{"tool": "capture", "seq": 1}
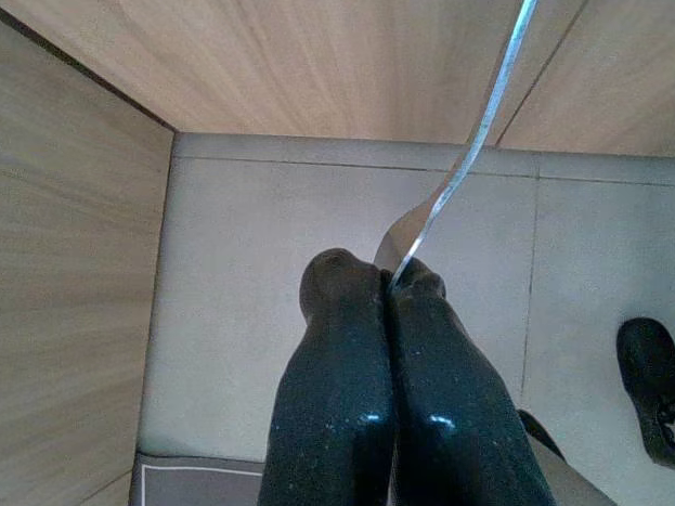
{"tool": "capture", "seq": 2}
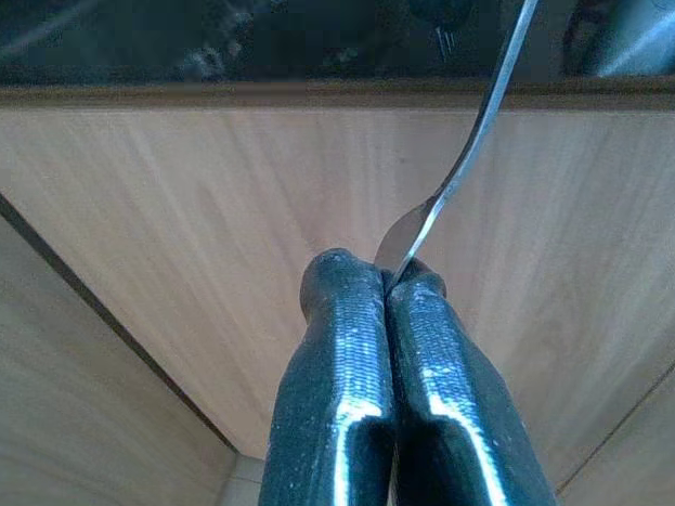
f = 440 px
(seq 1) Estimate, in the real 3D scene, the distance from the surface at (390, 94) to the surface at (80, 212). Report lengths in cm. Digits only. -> 38.8
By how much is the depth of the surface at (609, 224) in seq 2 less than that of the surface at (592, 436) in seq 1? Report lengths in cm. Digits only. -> 37.6
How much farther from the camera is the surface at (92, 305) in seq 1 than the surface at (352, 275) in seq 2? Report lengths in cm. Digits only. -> 49.4
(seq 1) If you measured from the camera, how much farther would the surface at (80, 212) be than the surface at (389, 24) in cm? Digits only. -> 18.5
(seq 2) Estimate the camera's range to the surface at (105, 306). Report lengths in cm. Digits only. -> 46.0
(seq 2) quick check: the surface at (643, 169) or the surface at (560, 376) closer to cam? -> surface at (643, 169)
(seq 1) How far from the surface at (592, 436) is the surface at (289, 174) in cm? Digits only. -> 58.1
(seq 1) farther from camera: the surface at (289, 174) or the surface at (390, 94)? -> surface at (289, 174)
